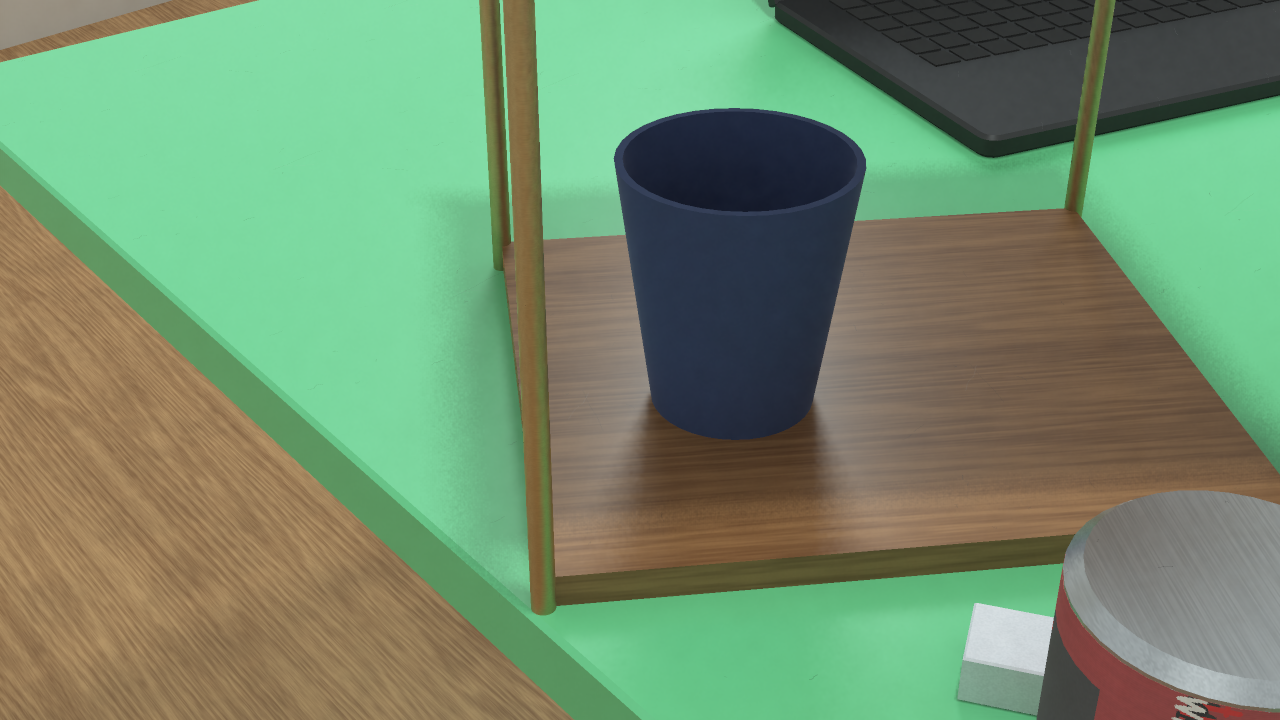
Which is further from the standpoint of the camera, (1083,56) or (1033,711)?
(1083,56)

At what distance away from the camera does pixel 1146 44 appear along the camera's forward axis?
35.80 inches

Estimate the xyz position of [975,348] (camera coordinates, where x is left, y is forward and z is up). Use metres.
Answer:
(-0.129, 0.640, 0.004)

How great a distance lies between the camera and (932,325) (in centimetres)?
65.5

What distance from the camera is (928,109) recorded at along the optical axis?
2.774ft

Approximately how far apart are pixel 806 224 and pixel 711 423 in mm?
88

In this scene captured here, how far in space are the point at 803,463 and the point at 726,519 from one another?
0.042 meters

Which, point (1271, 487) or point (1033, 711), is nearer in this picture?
point (1033, 711)

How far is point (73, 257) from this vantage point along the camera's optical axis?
2.336 meters

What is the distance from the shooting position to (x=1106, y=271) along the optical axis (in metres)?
0.692

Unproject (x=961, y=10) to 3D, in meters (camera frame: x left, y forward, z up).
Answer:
(-0.184, 0.952, 0.200)

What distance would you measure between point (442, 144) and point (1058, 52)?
13.31 inches

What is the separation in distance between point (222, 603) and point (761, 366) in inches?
49.41

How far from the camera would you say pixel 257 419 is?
0.665m

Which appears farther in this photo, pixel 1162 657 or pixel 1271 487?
pixel 1271 487

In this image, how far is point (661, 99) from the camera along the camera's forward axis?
87.6 cm

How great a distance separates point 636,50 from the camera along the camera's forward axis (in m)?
0.935
